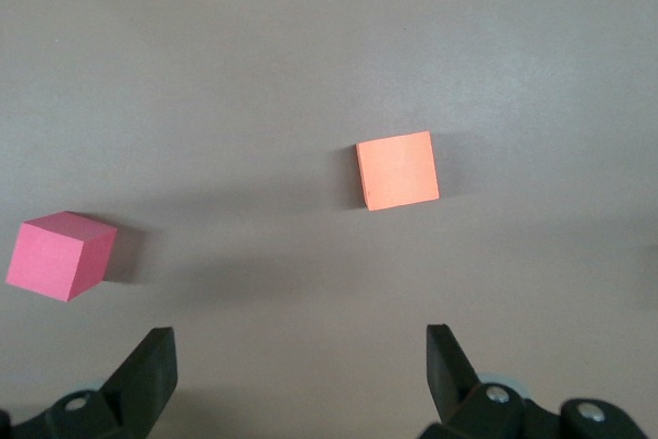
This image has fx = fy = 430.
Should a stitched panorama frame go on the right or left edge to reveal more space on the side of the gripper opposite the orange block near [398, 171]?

left

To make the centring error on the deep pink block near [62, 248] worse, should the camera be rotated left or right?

right

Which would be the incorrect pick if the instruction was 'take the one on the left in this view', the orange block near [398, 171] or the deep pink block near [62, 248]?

the orange block

